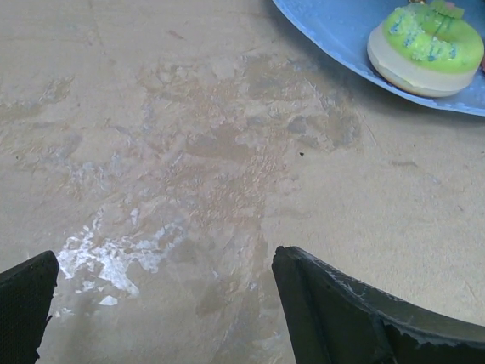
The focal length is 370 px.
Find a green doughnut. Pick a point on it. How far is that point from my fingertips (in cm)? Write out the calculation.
Where the fingertips would meet: at (171, 257), depth ~ 14.8 cm
Green doughnut: at (433, 39), depth ~ 21.6 cm
Ahead = object depth - fingertip depth = 21.6 - 14.8 = 6.8 cm
Right of the fingertips ~ 15.3 cm
Down from the fingertips ~ -11.8 cm
Total distance = sqrt(ahead**2 + right**2 + down**2) = sqrt(6.8**2 + 15.3**2 + (-11.8)**2) = 20.5 cm
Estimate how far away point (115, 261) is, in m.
0.19
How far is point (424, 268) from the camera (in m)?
0.20
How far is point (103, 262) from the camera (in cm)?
18.6
